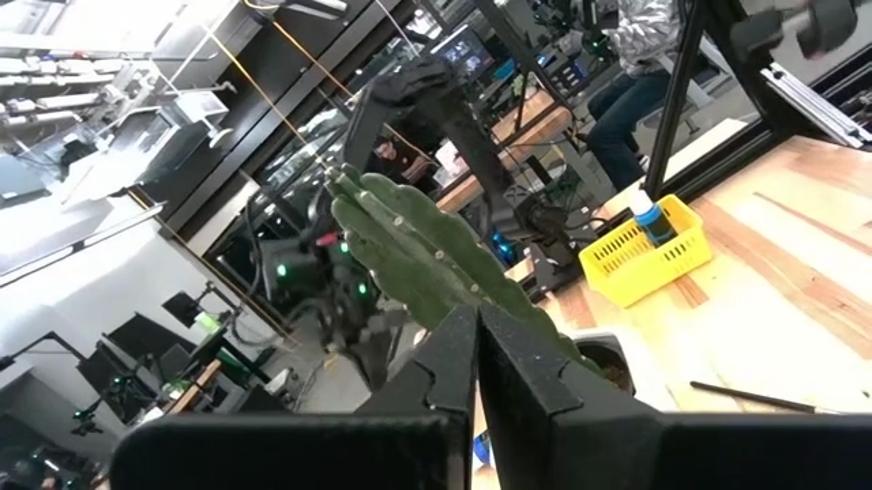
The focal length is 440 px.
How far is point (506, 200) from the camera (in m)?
0.70
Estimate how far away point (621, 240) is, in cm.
64.5
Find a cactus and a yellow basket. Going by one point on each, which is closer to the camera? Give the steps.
Cactus: pixel (413, 242), depth ≈ 27.2 cm
Yellow basket: pixel (649, 272), depth ≈ 55.8 cm
Compare the depths: 27.2 < 55.8
Closer to the camera: cactus
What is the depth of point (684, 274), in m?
0.56
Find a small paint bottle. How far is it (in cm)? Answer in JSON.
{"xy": [649, 215], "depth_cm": 57.3}
